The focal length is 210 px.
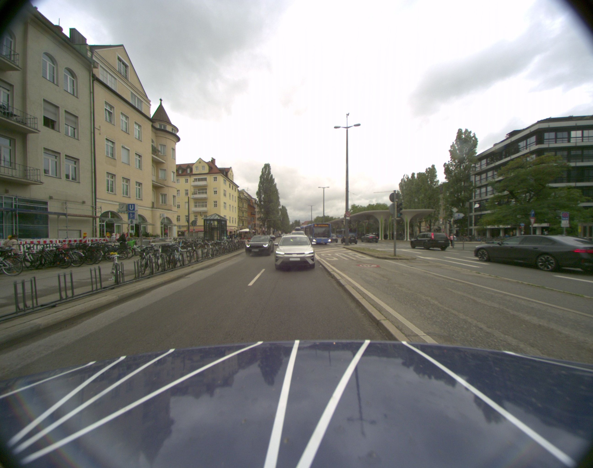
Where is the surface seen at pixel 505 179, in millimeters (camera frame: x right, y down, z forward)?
(20272, -5576, 20348)

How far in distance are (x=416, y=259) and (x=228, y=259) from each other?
11.3 m

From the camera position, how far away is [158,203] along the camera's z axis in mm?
31501

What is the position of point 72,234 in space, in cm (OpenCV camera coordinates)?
(-2048, -19, 1894)

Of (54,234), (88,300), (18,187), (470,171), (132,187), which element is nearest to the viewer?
(88,300)

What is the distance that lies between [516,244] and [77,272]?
20064 mm

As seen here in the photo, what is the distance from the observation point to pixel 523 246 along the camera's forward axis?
9.41 meters

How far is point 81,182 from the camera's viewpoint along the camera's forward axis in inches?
773

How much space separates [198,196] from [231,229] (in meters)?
12.4

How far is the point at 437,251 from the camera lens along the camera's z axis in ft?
57.1

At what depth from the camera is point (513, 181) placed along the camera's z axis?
783 inches

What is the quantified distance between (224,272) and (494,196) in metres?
30.0

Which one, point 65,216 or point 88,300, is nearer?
point 88,300

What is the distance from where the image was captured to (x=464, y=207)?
5097 centimetres

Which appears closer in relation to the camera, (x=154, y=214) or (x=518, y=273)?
(x=518, y=273)

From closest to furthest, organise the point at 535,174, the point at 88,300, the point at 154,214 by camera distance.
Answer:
the point at 88,300 < the point at 535,174 < the point at 154,214

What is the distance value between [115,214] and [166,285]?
23.3 m

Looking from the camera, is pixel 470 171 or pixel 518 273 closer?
pixel 518 273

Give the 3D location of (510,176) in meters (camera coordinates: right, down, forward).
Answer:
(20.83, -5.83, 20.36)

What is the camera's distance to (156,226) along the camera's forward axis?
1153 inches

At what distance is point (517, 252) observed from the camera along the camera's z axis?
9640mm

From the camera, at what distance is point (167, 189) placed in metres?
32.4

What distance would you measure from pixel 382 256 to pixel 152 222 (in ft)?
100
